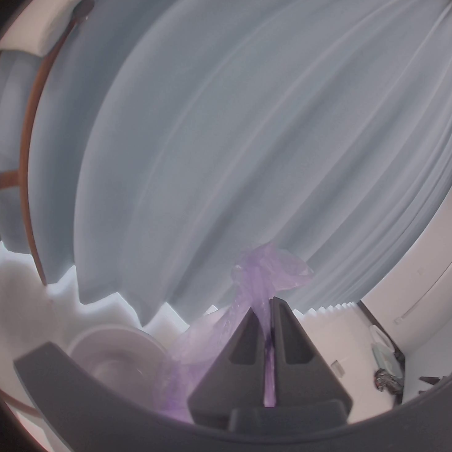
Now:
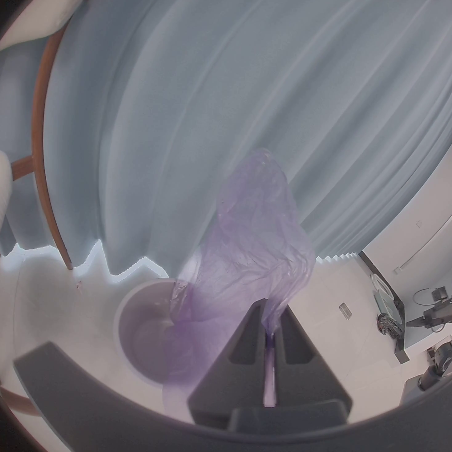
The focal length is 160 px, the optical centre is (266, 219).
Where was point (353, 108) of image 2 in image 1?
[349, 156]
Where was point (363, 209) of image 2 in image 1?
[360, 260]
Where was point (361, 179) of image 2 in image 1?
[357, 231]
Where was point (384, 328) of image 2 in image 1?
[381, 385]
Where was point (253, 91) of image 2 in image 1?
[229, 136]
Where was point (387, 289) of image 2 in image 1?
[387, 341]
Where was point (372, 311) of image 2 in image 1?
[369, 366]
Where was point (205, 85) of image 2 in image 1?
[184, 127]
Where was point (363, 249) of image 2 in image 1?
[362, 298]
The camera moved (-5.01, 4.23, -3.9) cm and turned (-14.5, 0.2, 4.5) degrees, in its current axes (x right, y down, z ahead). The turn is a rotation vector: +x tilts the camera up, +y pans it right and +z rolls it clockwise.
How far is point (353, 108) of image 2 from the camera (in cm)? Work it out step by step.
Same point in image 1: (349, 156)
Lens distortion: too large to triangulate
Estimated depth: about 40.2 cm
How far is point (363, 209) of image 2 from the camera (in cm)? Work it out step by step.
Same point in image 1: (360, 260)
Lens distortion: too large to triangulate
Estimated depth: about 93.4 cm
